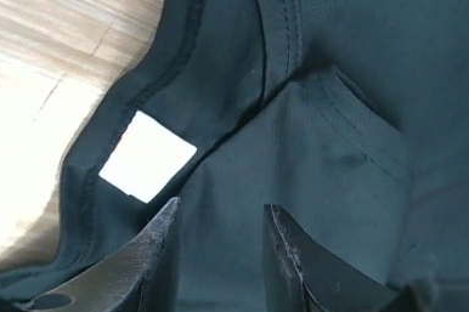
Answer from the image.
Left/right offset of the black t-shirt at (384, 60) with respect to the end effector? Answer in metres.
right by 0.065 meters
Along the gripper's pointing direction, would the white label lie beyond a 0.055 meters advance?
no
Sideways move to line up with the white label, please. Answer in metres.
left by 0.028 meters
